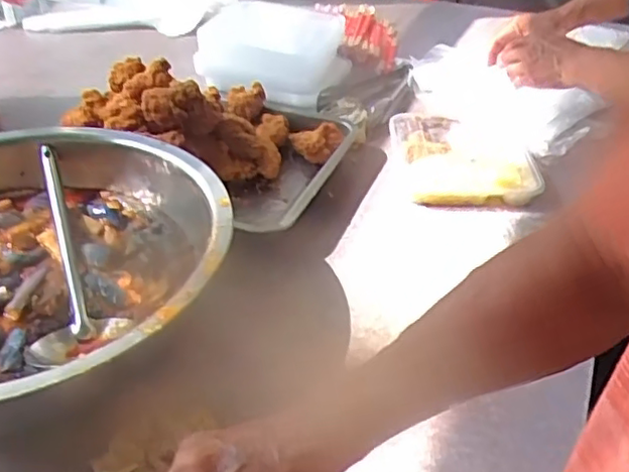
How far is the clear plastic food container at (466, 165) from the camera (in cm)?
86.8
